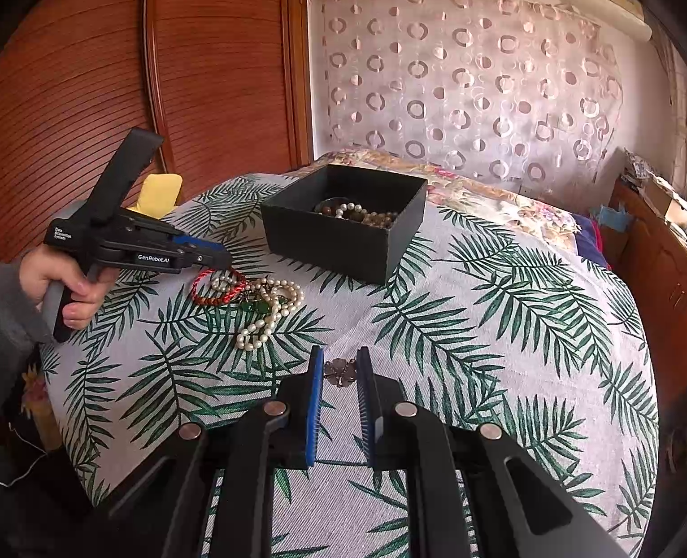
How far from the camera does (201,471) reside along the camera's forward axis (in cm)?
5.4

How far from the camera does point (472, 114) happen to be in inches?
60.71

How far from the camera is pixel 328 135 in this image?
2.18 metres

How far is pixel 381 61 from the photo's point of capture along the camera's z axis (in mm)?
1578

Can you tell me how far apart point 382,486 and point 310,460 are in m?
0.08

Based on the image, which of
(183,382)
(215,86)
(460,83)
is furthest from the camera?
(460,83)

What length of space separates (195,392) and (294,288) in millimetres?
120

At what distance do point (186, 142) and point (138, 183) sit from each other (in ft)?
0.75

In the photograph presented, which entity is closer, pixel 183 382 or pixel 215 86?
pixel 183 382

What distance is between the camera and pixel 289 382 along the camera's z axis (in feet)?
0.31

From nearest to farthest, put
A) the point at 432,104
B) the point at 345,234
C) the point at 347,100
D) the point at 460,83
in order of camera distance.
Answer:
the point at 345,234, the point at 460,83, the point at 432,104, the point at 347,100

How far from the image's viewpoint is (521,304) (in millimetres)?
213

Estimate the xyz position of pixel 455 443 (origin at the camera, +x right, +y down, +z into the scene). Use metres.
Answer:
(0.034, 0.049, 0.067)

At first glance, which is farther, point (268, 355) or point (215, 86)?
point (215, 86)

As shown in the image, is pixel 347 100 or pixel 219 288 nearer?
pixel 219 288

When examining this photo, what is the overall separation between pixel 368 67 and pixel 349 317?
220.2 cm

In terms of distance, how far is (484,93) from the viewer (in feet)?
4.59

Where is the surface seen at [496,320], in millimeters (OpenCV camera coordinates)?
(127, 33, 202)

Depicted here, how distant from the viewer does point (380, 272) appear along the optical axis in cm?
22.7

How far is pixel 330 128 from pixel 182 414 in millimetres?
2423

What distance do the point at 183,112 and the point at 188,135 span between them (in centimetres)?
9.2

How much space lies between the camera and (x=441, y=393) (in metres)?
0.16

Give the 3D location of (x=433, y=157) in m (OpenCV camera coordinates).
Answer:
(0.693, -0.934, 1.897)
